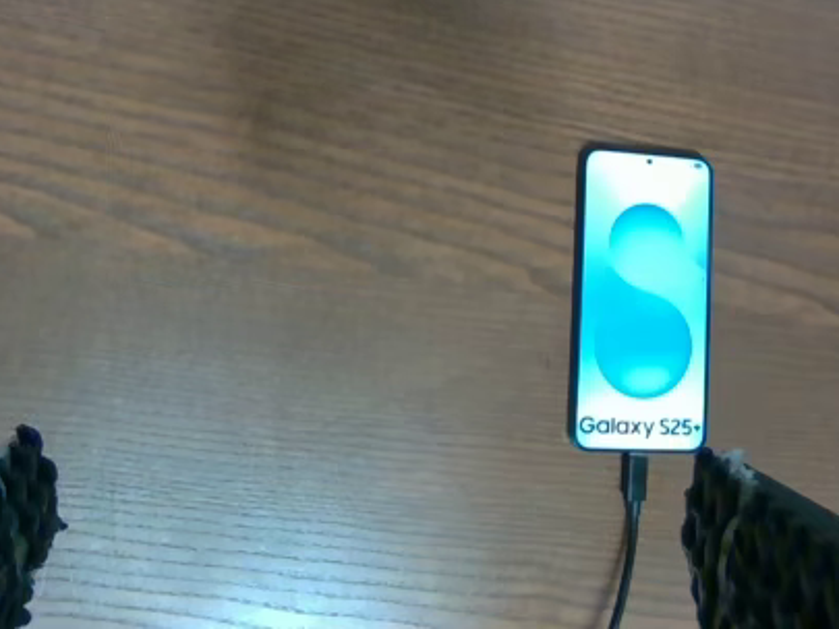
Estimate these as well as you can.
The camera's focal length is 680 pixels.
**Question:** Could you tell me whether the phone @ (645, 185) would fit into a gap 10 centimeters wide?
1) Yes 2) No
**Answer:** 1)

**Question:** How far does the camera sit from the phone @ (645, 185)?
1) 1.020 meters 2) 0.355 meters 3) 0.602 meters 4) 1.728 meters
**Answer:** 2)

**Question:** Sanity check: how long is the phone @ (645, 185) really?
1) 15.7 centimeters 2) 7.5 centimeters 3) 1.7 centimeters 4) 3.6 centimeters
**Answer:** 1)

